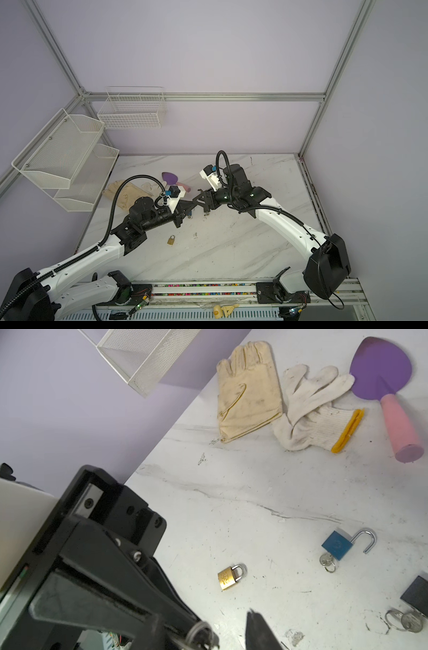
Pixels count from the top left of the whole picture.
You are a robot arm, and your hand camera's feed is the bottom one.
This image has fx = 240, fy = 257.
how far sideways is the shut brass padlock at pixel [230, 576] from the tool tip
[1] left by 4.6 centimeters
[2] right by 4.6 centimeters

2

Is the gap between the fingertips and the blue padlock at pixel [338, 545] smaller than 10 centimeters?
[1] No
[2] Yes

1

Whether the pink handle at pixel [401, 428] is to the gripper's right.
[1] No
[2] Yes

2

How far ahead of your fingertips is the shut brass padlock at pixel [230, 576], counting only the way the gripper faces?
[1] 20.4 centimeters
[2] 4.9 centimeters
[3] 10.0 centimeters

1

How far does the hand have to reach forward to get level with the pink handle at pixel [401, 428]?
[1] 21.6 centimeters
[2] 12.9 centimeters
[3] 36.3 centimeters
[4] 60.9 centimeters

1

